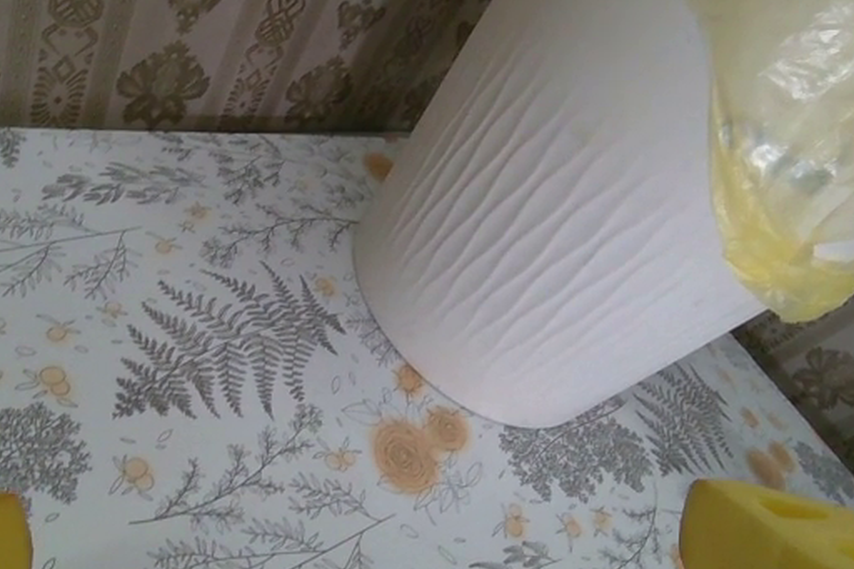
**For a straight-on approach to the yellow liner seen at (783, 80), what lateral and vertical repositioning does the gripper need first? Reply in plain English.**
Translate 16 cm right and 3 cm up.

**Project the fingertip-to-yellow liner seen at (783, 80) vector onto the approach axis: how long is it? Reply in plain English.**
Looks like 18 cm.

